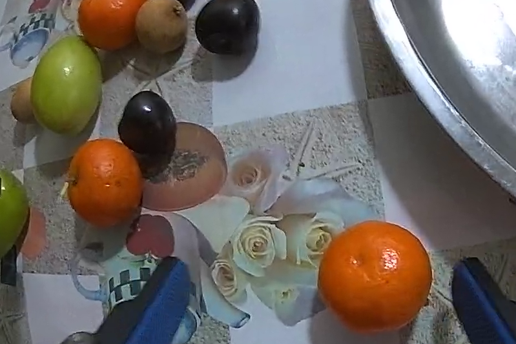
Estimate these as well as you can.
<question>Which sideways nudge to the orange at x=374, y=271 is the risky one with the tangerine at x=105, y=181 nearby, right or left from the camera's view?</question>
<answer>left</answer>
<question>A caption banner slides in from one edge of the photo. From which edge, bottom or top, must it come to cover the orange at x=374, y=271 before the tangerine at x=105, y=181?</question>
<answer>bottom</answer>
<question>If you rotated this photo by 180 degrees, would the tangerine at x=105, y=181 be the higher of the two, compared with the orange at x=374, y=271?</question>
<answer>no</answer>
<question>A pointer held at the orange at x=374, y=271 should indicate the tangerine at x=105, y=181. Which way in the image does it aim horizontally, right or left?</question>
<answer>left</answer>
